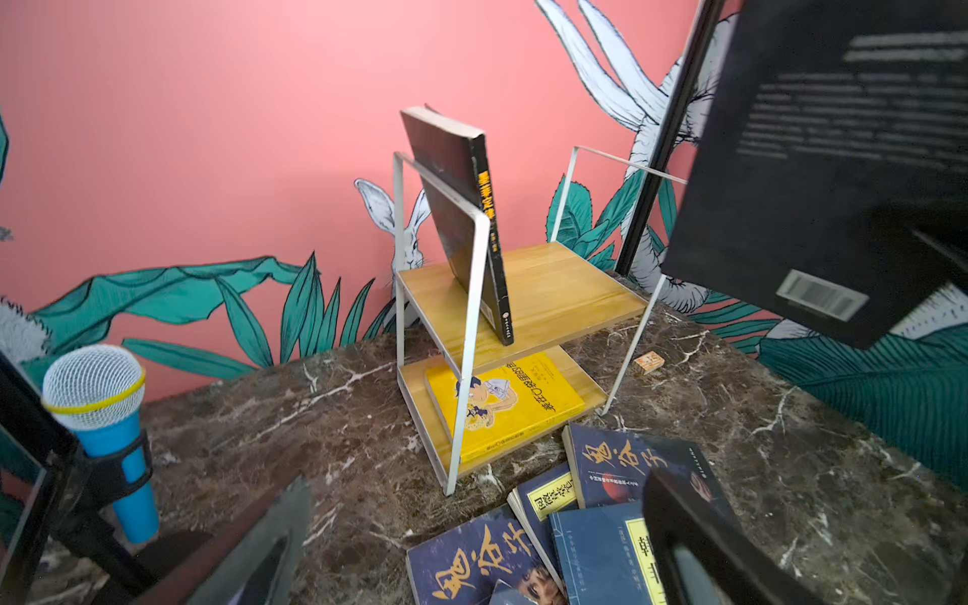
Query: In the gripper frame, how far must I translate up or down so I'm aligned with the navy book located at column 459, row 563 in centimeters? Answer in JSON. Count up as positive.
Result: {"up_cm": -32.3}
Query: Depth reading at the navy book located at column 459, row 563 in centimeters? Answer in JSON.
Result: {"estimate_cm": 36.8}
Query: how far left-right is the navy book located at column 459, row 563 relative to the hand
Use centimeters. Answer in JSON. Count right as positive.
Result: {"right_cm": -1.3}
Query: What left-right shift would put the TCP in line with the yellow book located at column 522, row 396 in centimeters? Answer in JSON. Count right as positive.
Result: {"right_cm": 8.0}
